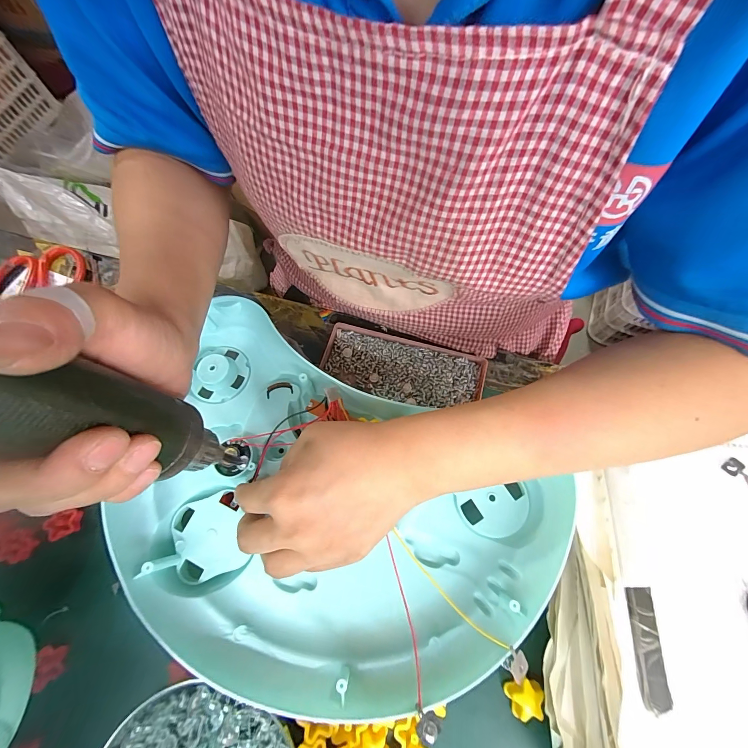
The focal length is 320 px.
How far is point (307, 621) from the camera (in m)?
0.214
